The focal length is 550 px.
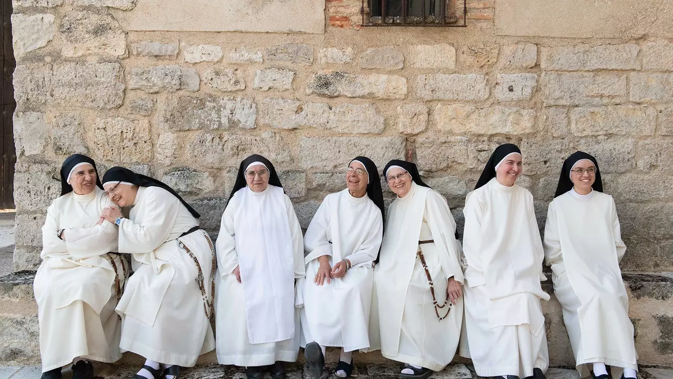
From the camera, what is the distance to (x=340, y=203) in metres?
4.12

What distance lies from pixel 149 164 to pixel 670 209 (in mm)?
4304

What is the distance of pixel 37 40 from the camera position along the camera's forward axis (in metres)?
4.41

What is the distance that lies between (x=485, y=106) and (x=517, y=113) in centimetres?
27

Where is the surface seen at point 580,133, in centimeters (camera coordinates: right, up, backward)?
(200, 45, -450)

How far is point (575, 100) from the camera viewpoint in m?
4.50

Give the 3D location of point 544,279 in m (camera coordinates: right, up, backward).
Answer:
(1.46, -0.63, -3.85)

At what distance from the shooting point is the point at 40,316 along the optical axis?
3.51m

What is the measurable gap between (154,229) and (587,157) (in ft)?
10.2

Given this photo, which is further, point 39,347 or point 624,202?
point 624,202

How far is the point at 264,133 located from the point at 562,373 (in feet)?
9.27

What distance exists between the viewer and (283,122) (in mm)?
4488

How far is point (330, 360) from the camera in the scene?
3828 millimetres

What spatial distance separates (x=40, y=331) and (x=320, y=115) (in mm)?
2522

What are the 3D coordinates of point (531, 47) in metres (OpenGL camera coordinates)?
(1.60, 1.16, -4.48)

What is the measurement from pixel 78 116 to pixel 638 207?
15.2ft

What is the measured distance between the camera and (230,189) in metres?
4.53

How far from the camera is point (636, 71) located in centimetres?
450

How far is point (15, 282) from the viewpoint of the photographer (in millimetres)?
3928
